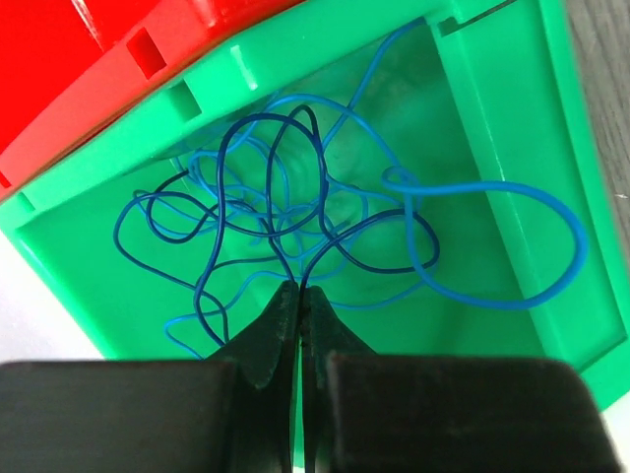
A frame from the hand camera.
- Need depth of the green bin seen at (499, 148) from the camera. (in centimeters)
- 9.0 cm
